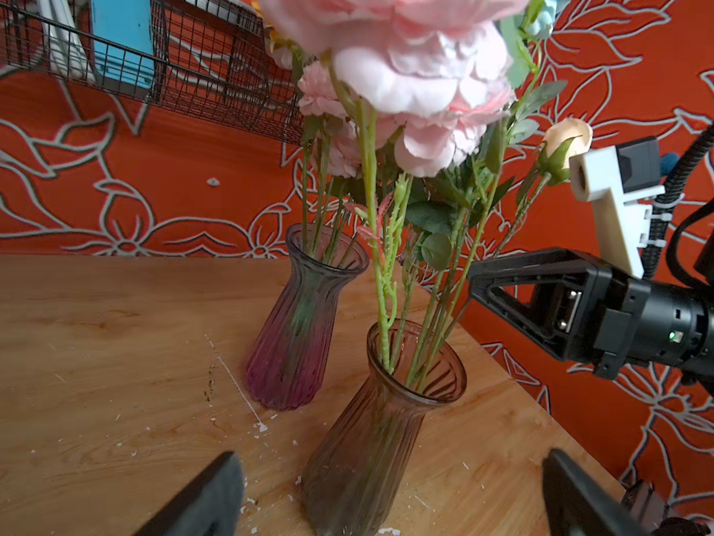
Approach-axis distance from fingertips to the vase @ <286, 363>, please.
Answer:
0.27 meters
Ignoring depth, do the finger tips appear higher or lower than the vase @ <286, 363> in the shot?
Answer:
lower
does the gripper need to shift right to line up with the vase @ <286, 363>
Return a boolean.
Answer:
false
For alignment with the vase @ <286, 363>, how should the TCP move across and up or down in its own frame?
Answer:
left: 0.13 meters / down: 0.20 meters
